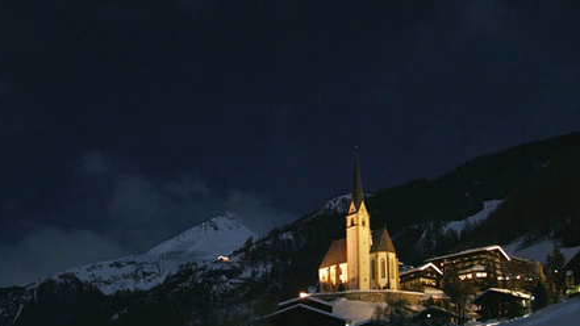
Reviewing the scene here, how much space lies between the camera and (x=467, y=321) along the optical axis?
70321 millimetres

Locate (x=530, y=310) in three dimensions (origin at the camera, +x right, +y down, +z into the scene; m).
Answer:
(25.02, 15.35, 66.62)

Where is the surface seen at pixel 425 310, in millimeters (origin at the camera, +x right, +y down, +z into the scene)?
(15770, 17196, 74550)

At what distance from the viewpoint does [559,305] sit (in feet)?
146

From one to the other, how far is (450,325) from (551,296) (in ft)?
47.3

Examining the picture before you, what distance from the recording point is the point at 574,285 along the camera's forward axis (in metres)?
80.2

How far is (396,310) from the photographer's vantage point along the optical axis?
7547 cm

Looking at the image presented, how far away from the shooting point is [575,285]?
79.4 meters

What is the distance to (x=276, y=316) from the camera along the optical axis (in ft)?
261

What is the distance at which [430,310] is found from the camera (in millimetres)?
73107

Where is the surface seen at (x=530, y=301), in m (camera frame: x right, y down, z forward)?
(27.27, 15.69, 72.58)

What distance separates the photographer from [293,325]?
77077 mm

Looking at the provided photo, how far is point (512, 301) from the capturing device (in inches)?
2847
